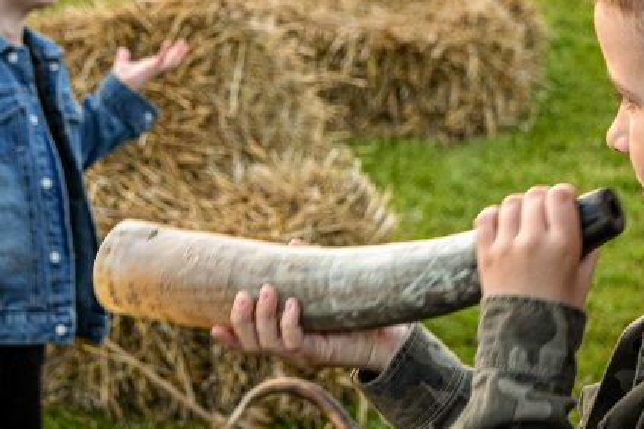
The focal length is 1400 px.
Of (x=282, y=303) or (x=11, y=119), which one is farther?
(x=11, y=119)

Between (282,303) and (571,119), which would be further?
(571,119)

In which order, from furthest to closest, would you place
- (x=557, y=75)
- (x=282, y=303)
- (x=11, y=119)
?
(x=557, y=75) → (x=11, y=119) → (x=282, y=303)

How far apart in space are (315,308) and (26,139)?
177 centimetres

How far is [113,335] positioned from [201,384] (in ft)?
1.08

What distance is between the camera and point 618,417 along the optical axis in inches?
64.4

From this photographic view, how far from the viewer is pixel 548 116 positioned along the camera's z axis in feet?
26.1

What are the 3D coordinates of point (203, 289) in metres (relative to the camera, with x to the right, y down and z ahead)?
(-0.16, 0.10, 1.84)

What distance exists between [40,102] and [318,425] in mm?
1605

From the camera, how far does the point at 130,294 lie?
1906 mm

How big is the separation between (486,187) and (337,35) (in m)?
1.29

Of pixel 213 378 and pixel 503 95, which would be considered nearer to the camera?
pixel 213 378

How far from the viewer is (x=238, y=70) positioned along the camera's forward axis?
559 cm

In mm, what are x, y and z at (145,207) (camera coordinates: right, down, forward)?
(-606, -23, 4776)

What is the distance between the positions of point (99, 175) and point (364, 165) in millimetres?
2351

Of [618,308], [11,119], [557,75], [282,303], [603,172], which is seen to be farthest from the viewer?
[557,75]

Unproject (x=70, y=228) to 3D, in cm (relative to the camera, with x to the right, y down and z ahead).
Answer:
(-63, 4, 347)

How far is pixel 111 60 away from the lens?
17.4ft

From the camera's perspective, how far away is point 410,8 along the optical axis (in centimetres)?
819

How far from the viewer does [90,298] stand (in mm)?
3510

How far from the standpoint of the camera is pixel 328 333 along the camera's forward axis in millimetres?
1830

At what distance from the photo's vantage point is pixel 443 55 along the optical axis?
7.62 m

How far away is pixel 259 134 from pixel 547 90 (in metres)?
3.19
